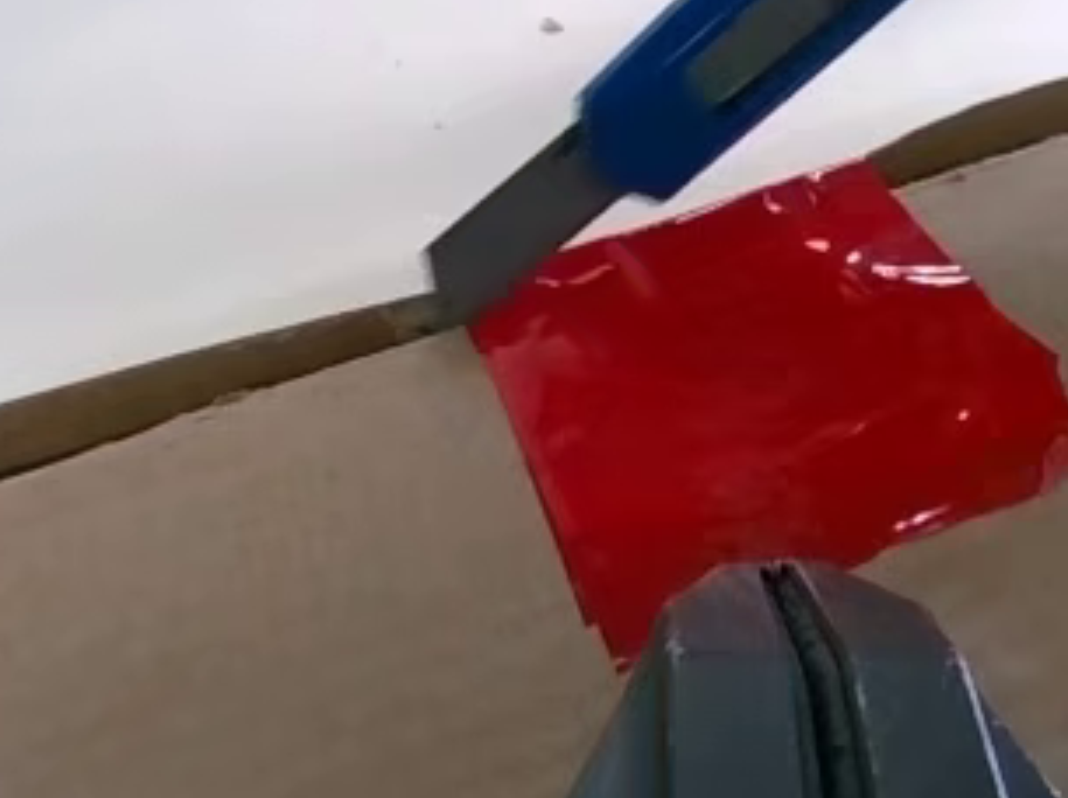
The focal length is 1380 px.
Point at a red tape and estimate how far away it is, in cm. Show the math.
Pixel: (758, 379)
Endpoints: (537, 481), (984, 298)
Apparent span = √((984 - 537)² + (481 - 298)²) = 483 px
Actual span ≈ 4.7 cm
Depth = focal length × actual span / apparent span = 1380 × 4.7 / 483 = 13.4 cm
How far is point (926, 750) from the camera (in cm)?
6.8
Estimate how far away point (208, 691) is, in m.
0.11
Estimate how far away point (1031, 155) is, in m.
0.15
